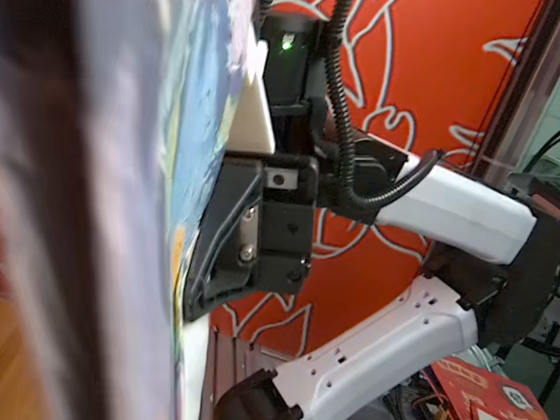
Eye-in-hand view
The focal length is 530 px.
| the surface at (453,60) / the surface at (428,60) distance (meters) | 0.030 |
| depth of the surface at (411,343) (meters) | 0.501 |
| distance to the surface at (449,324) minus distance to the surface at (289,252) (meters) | 0.219 |
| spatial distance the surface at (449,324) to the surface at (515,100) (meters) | 0.348 |
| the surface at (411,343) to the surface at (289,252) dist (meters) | 0.261 |
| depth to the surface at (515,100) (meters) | 0.724 |
